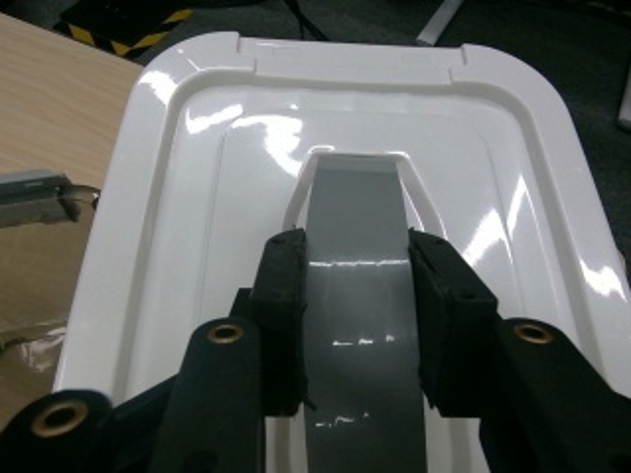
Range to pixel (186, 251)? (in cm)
16.7cm
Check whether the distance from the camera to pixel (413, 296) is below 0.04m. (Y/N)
N
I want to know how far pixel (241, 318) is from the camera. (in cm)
7.5cm
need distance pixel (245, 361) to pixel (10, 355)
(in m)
0.337m
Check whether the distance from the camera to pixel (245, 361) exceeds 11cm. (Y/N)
N
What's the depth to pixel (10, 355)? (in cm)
31.5cm
